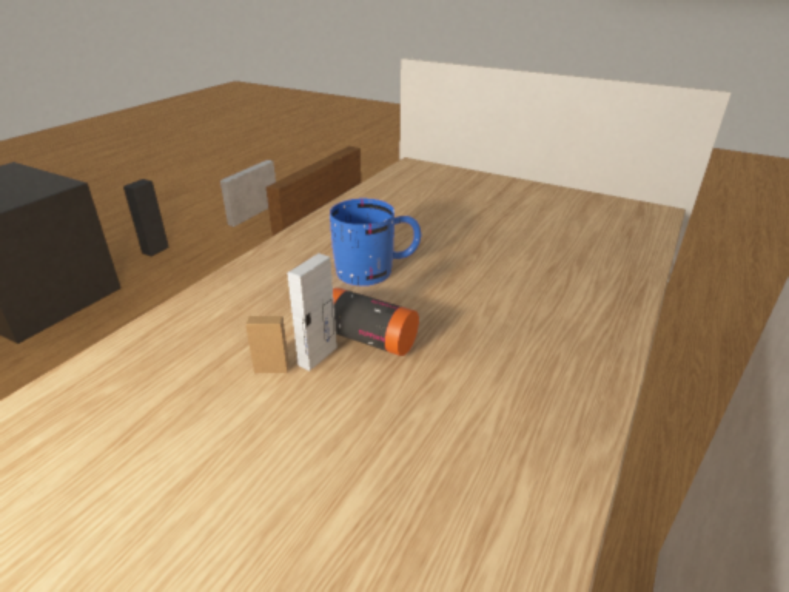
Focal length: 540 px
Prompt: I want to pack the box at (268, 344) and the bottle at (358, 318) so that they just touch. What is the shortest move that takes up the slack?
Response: approximately 5.4 cm

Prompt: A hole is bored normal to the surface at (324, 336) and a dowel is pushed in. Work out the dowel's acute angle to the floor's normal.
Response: approximately 90°

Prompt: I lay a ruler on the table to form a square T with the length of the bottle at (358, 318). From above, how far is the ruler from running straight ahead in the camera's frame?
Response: approximately 28°

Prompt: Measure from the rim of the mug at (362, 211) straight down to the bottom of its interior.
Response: approximately 9.0 cm

